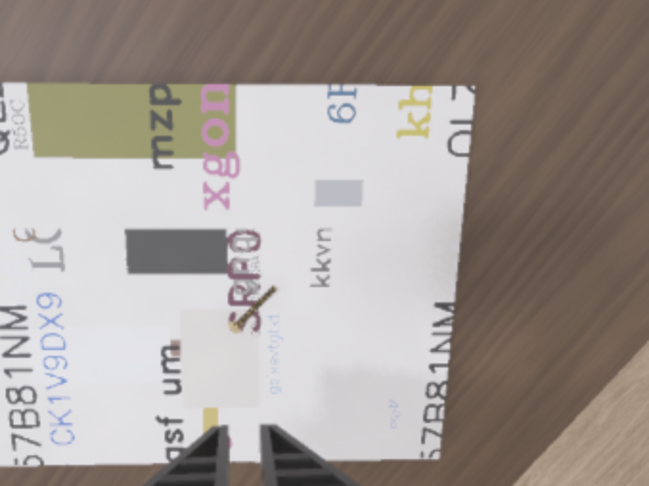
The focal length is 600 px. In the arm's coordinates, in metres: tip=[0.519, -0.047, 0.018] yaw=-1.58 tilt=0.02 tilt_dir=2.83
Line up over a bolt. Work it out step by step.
Bolt: pixel (251, 310)
Going straight down, the gripper lands at: (241, 317)
Error right in the image: about 0.004 m
Error up in the image: about 0.002 m
Image right, in the arm's axes = (cos(yaw), sin(yaw)) = (cos(-1.58), sin(-1.58)) = (-0.009, -1.000)
Image up, in the arm's axes = (-sin(yaw), cos(yaw)) = (1.000, -0.009)
Move = error right * image right + error up * image up = 0.004 * (-0.009, -1.000) + 0.002 * (1.000, -0.009) = (0.002, -0.004) m
Target = tip + move = (0.519, -0.047) + (0.002, -0.004) = (0.521, -0.051) m
Length of the move = sqrt(0.002^2 + (-0.004)^2) = 0.004 m
Lined up already (within 0.02 m)? 0.004 < 0.02, so yes
